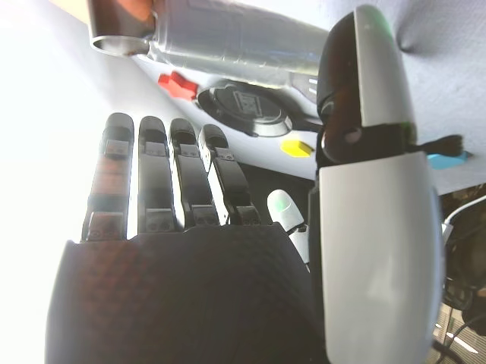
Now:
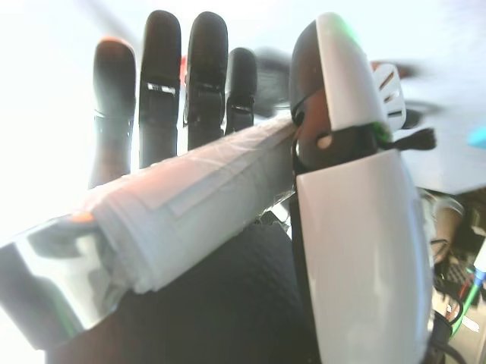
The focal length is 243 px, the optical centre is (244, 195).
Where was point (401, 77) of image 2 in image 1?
hidden
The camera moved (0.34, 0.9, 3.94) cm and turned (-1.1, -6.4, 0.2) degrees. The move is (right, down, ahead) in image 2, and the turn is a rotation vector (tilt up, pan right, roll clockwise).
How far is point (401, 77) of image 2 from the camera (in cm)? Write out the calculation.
In image 1: hidden, so can't triangulate
Estimated depth ≈ 24.9 cm
